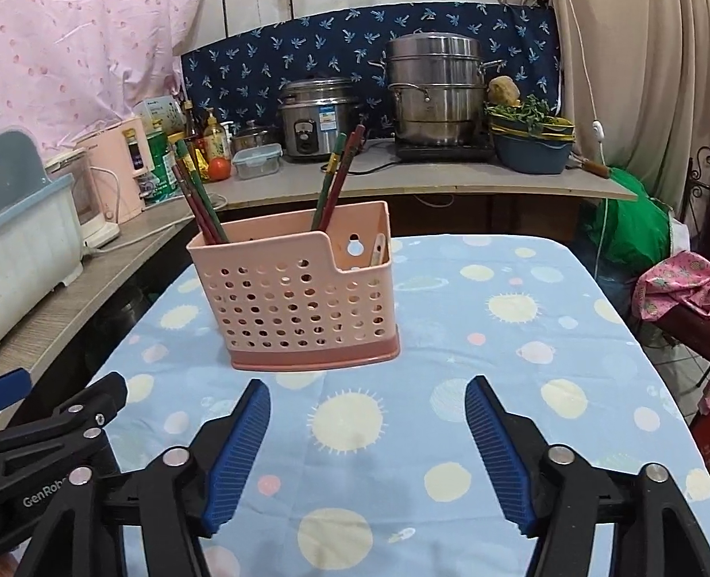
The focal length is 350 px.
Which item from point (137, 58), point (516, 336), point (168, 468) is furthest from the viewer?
point (137, 58)

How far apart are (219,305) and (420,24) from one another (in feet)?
3.941

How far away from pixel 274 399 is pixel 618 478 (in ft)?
1.012

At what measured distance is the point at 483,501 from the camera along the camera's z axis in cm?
21.3

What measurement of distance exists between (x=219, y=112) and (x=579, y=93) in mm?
1368

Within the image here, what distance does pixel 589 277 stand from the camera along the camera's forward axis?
0.437 m

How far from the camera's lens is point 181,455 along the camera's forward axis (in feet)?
0.234

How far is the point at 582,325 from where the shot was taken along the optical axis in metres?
0.352

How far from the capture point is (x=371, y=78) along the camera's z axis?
112.9 cm

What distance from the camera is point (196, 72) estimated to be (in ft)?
3.753

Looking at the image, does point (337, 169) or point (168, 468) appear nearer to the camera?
point (168, 468)

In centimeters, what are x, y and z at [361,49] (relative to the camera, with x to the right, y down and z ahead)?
(1.6, -85.2, 106.2)

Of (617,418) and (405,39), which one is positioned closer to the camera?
(617,418)

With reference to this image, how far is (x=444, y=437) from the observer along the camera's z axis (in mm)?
268

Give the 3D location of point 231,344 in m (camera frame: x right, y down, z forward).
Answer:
(-0.131, 0.059, 0.360)

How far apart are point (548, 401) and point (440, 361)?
11.6 centimetres

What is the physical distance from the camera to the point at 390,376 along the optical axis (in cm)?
33.5

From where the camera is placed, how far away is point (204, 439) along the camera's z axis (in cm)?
8.1

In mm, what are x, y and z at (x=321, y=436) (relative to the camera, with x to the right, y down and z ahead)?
(-29, 126, 286)

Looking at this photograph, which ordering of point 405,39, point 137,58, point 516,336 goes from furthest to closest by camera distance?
1. point 137,58
2. point 405,39
3. point 516,336

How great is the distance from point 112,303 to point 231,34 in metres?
1.177

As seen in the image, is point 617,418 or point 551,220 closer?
point 617,418

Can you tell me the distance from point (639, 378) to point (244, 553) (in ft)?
1.292
